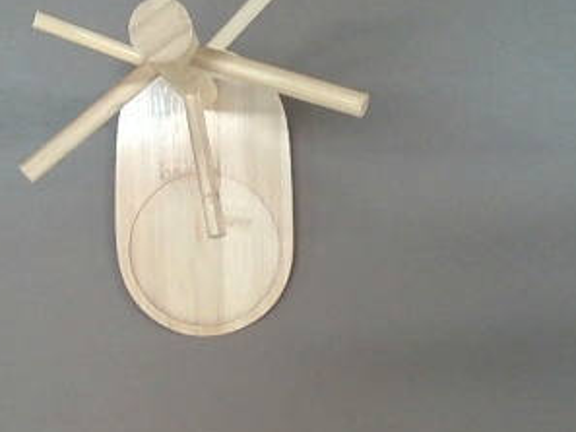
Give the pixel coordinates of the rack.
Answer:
[198, 169]

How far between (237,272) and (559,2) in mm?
311

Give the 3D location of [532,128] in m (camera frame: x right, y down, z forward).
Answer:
(0.184, -0.064, 0.607)

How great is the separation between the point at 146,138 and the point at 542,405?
1.264 feet

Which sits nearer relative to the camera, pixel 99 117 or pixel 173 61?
pixel 173 61

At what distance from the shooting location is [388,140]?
60.1cm

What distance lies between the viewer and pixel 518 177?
60.9 cm

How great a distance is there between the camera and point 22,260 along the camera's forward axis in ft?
1.936

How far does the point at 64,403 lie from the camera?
60.1 cm

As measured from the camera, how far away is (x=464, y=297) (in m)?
0.614

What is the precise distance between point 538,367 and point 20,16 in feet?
1.619

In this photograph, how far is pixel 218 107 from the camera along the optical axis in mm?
581

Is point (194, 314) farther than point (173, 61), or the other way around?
point (194, 314)

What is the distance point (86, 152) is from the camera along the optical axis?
1.927 feet

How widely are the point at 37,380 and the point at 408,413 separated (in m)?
0.309

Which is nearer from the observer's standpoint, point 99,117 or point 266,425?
point 99,117

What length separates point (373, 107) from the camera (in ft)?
1.964

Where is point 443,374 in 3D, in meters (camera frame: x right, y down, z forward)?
(0.126, 0.130, 0.618)
